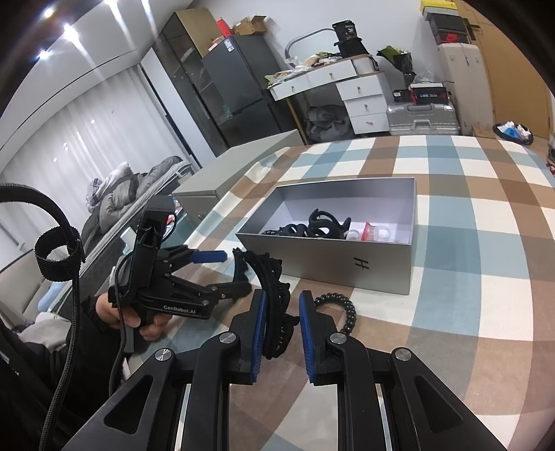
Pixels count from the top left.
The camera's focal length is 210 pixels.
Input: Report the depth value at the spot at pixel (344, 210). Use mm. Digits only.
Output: 257
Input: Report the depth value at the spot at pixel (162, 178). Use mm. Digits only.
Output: 1590
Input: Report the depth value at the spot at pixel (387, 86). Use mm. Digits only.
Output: 1280
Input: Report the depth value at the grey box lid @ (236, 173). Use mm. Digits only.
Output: 521
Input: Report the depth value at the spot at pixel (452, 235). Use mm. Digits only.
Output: 184
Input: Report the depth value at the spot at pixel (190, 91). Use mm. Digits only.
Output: 2049
